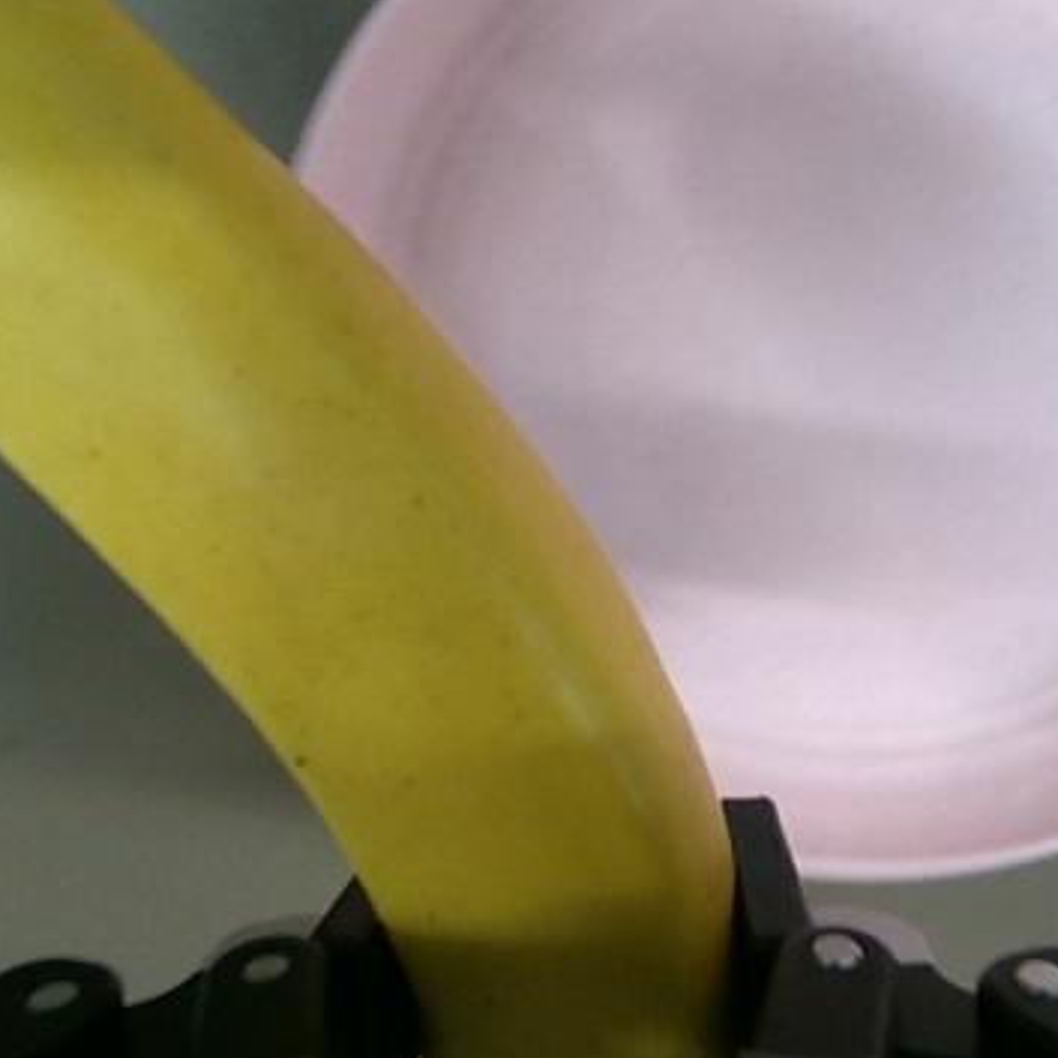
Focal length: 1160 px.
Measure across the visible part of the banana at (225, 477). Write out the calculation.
Real span ≈ 3.4 cm
Endpoints: (108, 560), (432, 333)
Span in the image = √((432 − 108)² + (560 − 333)²) = 396 px
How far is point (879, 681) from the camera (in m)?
0.235
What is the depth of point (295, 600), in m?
0.100
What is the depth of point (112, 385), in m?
0.094
